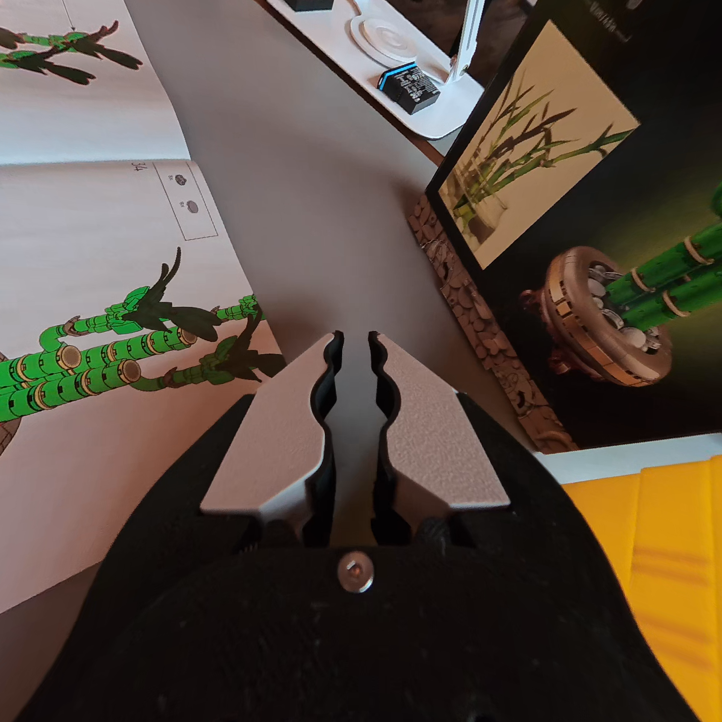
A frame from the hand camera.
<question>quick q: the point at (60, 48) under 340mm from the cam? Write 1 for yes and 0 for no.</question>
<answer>1</answer>
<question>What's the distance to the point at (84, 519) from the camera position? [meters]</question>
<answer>0.114m</answer>
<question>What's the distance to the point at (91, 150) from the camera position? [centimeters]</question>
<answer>16.7cm</answer>
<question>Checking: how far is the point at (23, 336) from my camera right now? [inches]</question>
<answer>5.1in</answer>
